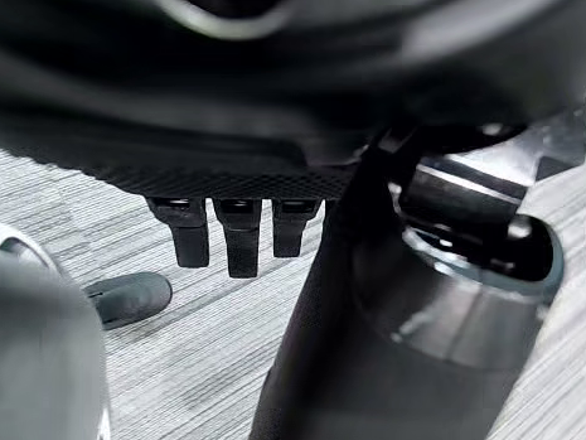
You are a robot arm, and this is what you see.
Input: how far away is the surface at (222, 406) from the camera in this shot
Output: Roughly 0.600m from the viewpoint.
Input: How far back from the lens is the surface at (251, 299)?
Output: Close to 0.620m.
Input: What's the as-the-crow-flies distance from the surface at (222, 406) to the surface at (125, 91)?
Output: 0.637m
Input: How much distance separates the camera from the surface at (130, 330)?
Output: The surface at (130, 330) sits about 0.559m away.
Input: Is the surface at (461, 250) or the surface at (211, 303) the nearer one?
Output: The surface at (461, 250) is closer to the camera.
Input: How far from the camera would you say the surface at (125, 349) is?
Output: Around 0.557m.
